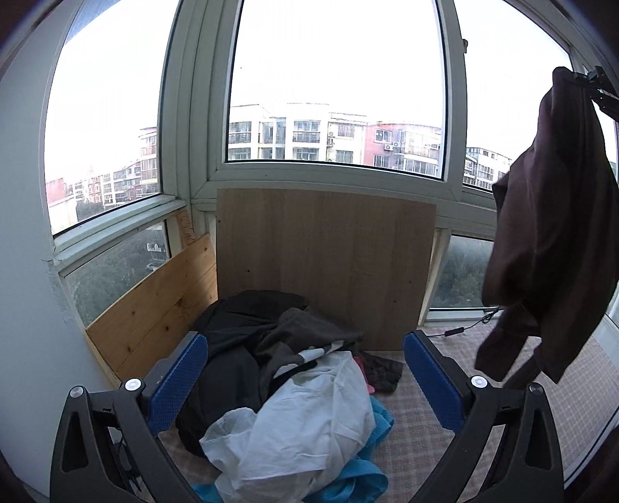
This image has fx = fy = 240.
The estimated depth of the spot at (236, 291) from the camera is 578 millimeters.
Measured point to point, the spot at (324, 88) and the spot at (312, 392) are 632 millimeters apart.
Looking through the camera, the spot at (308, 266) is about 535 millimeters away.
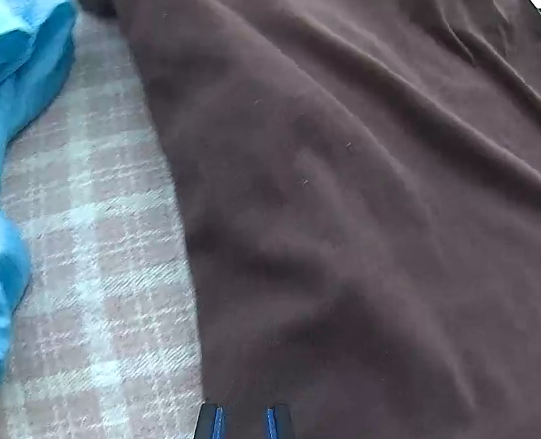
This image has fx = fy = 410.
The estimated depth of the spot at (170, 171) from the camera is 211 millimeters.
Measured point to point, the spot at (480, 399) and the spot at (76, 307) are 230 millimeters apart.
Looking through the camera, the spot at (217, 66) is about 194 millimeters away.
